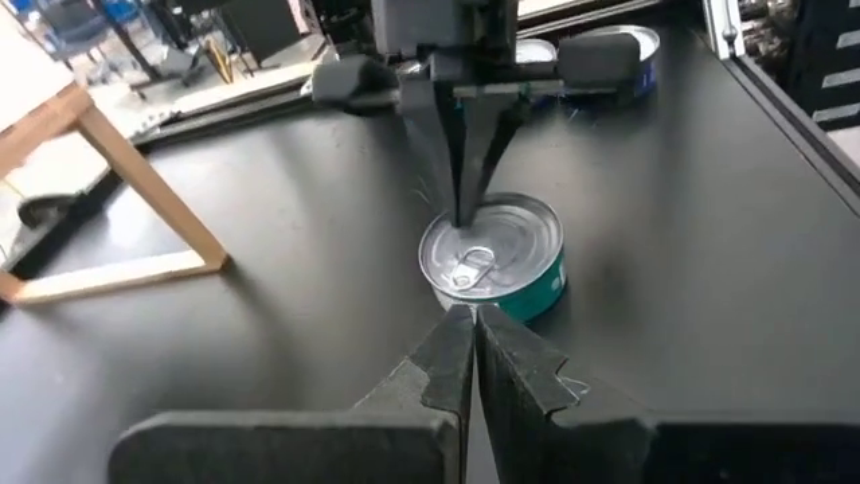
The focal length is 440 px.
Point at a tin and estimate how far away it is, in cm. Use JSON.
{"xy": [491, 262], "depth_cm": 24.3}
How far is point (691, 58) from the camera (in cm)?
38.8
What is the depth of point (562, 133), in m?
0.366
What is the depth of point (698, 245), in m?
0.253
